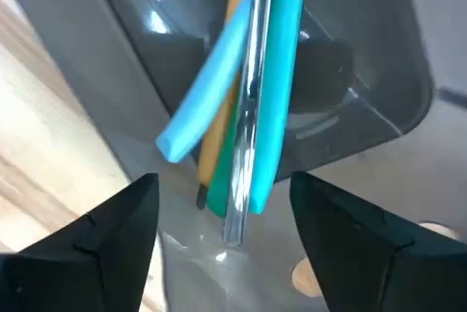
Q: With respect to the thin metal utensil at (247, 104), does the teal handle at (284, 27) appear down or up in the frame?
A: up
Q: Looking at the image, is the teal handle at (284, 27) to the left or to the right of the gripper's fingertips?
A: right
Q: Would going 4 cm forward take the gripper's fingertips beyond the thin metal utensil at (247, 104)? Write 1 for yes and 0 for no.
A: 1
